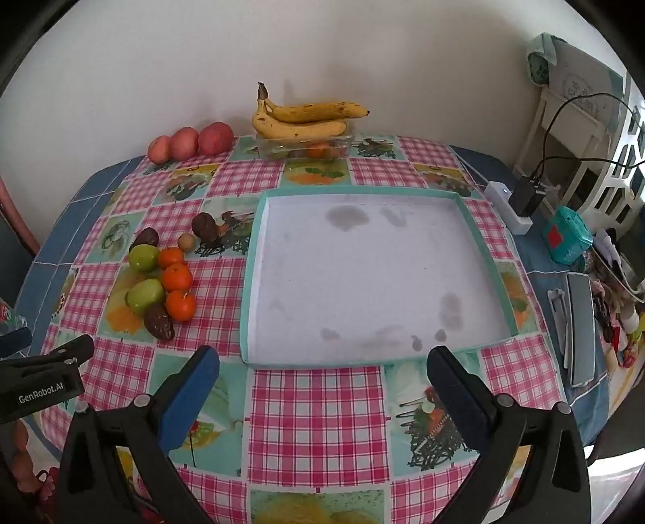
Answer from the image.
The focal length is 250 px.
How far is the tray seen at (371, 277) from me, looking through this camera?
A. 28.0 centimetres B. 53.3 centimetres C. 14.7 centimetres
A. 28.0 centimetres
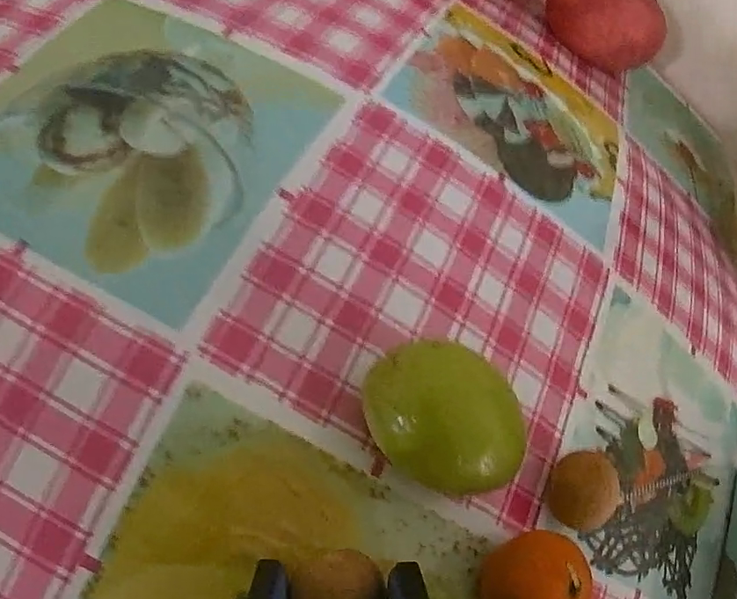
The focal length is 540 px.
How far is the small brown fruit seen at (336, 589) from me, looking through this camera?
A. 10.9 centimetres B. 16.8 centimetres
A. 10.9 centimetres
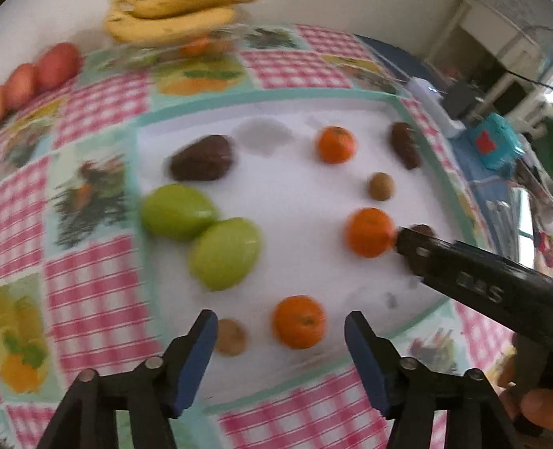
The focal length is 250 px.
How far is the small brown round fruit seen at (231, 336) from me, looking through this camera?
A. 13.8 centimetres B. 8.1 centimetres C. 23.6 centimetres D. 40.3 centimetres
A. 13.8 centimetres
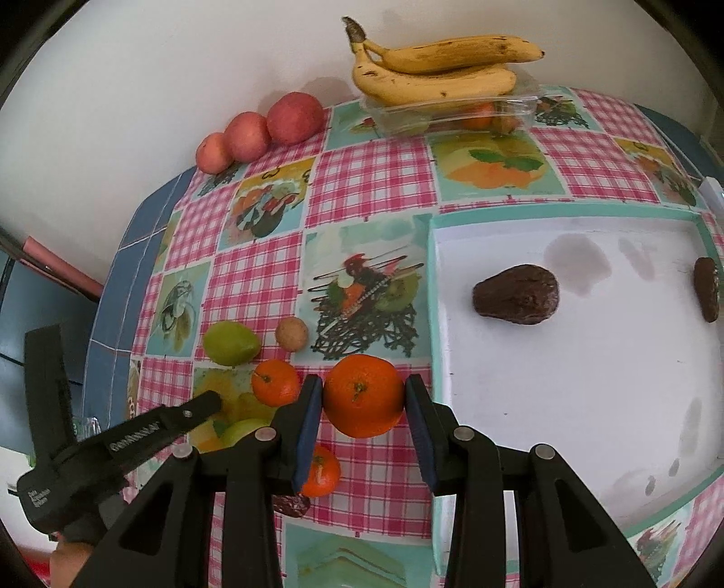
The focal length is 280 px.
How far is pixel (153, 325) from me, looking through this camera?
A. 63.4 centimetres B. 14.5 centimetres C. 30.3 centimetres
C. 30.3 centimetres
